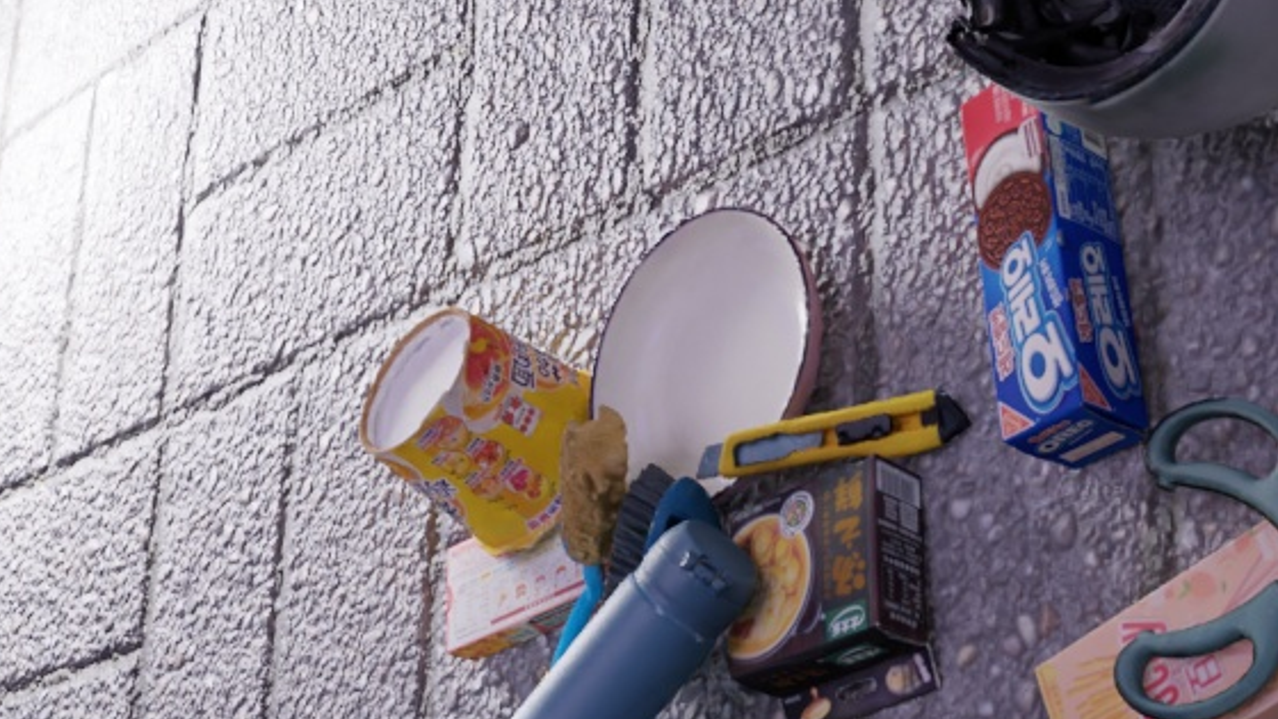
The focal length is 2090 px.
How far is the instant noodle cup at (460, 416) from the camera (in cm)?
133.5
